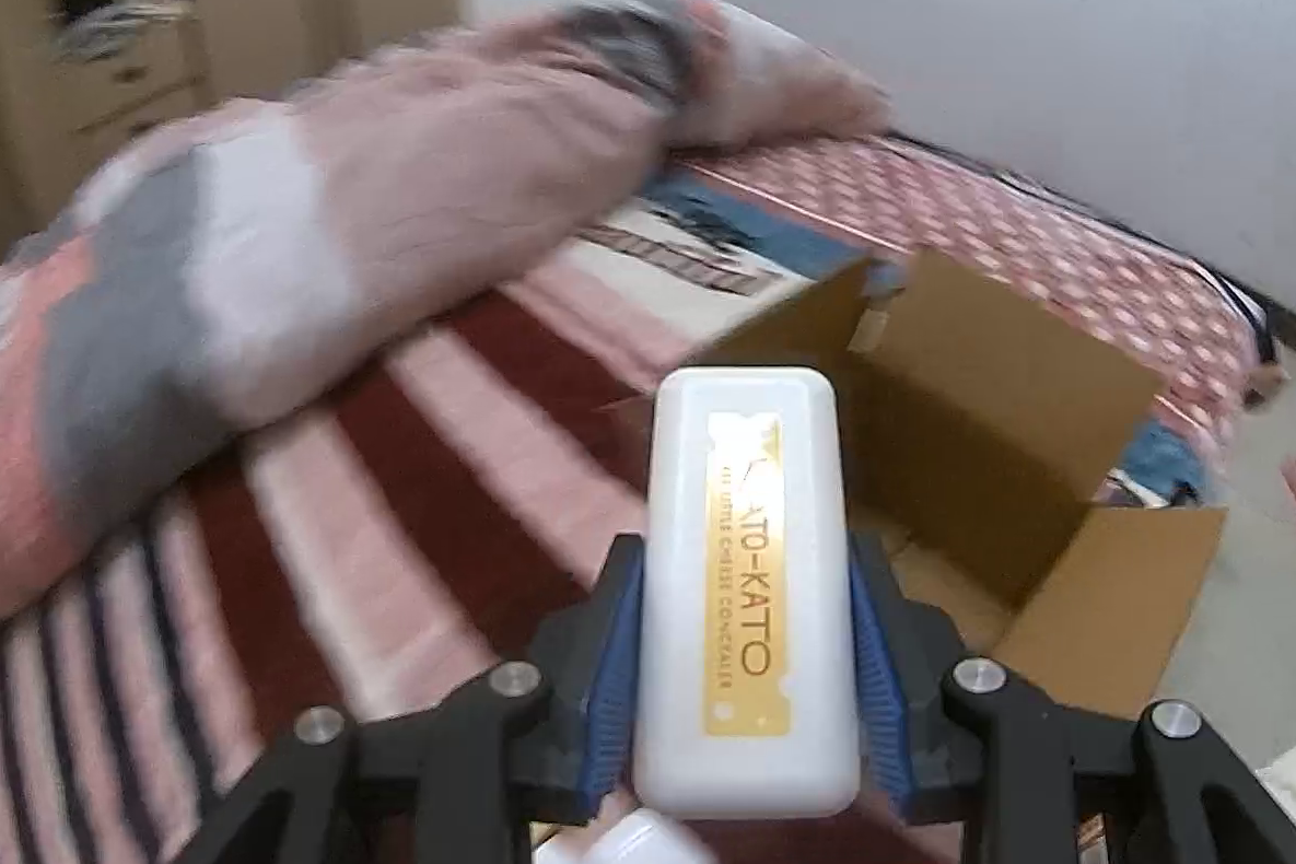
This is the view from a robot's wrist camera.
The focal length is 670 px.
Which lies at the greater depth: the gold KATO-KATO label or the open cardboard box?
the open cardboard box

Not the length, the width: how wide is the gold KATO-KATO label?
~1.3 cm

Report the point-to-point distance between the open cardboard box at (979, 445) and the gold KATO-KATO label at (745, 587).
~26.3 cm

